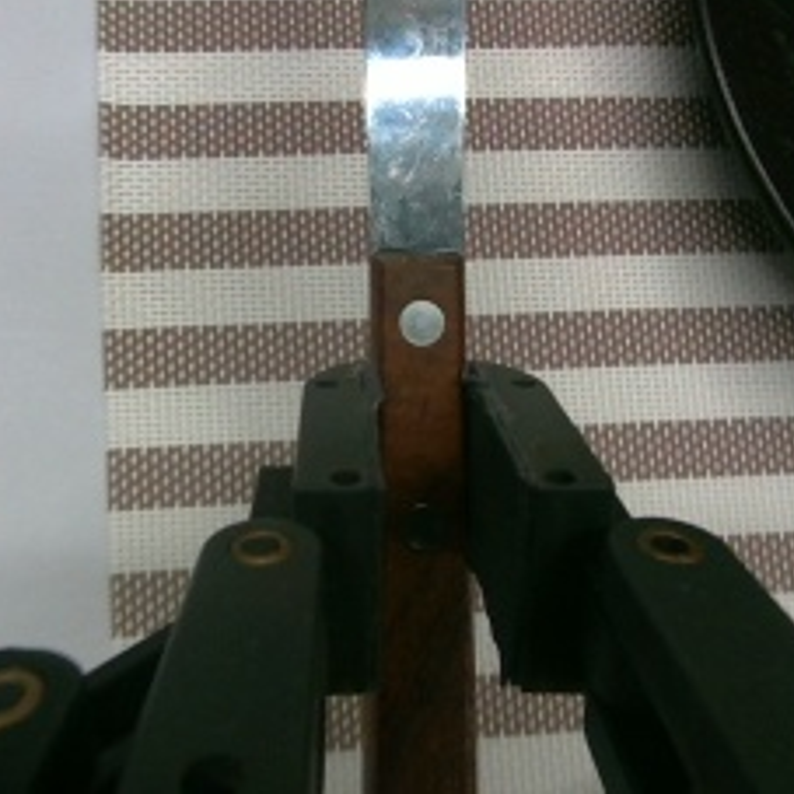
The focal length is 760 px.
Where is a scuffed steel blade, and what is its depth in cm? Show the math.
Location: (414, 225)
Edges: (365, 104), (463, 104)
Size in the image = 463 - 365 = 98 px
Real size ~ 1.2 cm
Distance from the camera = focal length * real size / size in the image = 760 * 1.2 / 98 = 9.3 cm
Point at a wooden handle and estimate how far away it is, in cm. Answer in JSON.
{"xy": [421, 704], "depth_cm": 9.1}
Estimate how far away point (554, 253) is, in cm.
15.5
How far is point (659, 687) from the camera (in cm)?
5.6
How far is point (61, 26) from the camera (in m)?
0.155
